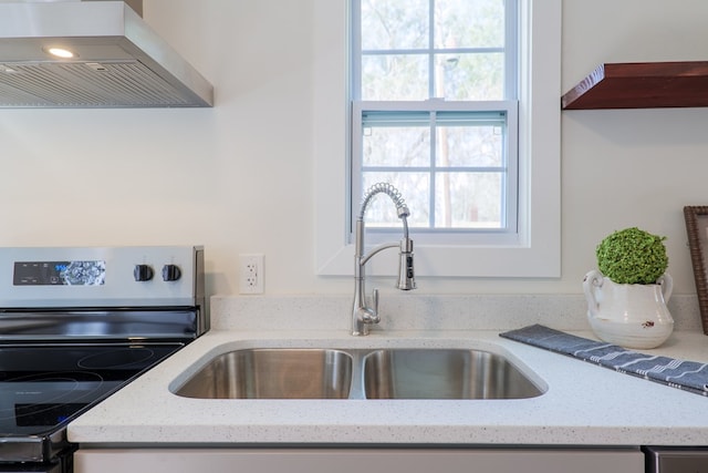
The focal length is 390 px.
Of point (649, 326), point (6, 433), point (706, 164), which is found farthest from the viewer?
point (706, 164)

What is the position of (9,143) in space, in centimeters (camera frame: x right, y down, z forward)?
(-111, -30, 126)

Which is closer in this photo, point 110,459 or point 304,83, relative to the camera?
point 110,459

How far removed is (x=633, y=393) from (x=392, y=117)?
100 cm

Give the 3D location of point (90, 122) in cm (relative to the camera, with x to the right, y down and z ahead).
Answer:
(-85, -37, 125)

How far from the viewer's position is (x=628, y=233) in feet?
3.33

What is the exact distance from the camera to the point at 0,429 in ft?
2.01

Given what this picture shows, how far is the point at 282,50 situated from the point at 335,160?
1.27 ft

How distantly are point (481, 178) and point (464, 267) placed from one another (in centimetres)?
33

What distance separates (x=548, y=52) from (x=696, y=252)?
0.74m

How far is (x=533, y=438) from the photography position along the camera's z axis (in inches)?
24.5

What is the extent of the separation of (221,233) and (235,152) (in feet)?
0.86

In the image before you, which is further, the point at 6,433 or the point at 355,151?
the point at 355,151

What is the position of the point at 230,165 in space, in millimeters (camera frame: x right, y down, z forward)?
(-393, -226, 1248)

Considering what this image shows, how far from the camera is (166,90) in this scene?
1071 millimetres

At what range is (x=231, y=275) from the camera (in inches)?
49.4

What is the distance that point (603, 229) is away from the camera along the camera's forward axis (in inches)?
47.8

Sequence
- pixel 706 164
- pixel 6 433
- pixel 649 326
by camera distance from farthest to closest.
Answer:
pixel 706 164, pixel 649 326, pixel 6 433

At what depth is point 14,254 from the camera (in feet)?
3.69

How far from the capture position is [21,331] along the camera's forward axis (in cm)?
112

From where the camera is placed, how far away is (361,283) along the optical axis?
1.14 m

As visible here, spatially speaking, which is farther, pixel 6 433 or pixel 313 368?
pixel 313 368

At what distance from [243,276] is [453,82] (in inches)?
37.3
